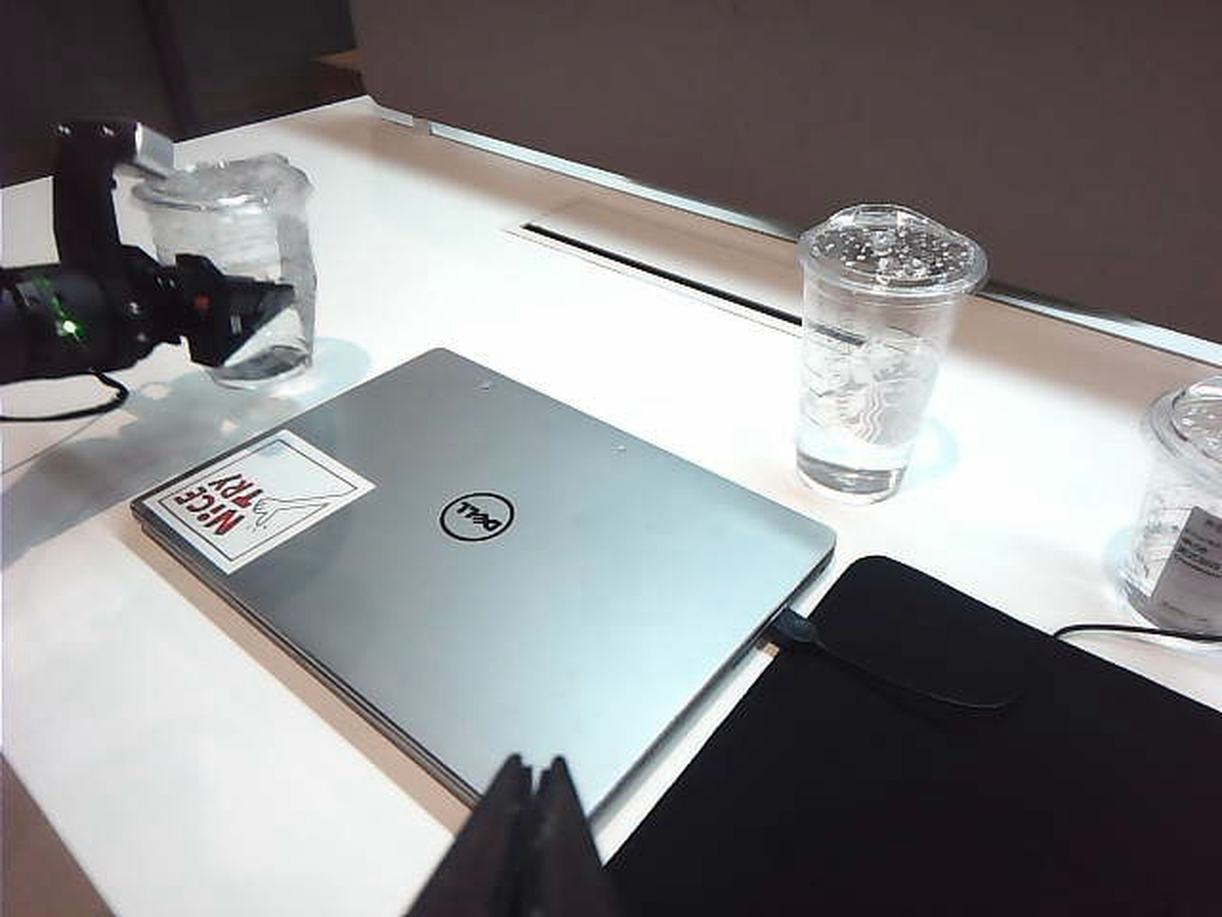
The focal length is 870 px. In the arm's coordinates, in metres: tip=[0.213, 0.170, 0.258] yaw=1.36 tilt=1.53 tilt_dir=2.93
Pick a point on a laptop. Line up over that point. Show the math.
Laptop: pixel (510, 577)
Spot straight below the gripper: below the picture
Error right in the picture ≈ -0.046 m
Error up in the picture ≈ 0.269 m
Picture right, in the arm's axes = (cos(yaw), sin(yaw)) = (cos(1.36), sin(1.36)) = (0.209, 0.978)
Picture up, in the arm's axes = (-sin(yaw), cos(yaw)) = (-0.978, 0.209)
Move = error right · picture right + error up · picture up = -0.046 · (0.209, 0.978) + 0.269 · (-0.978, 0.209) = (-0.273, 0.011) m
Target = tip + move = (0.213, 0.170) + (-0.273, 0.011) = (-0.060, 0.181) m
Distance to move = √((-0.273)² + 0.011²) = 0.273 m
Lined up before the move (within 0.02 m)? 0.273 ≥ 0.02, so no
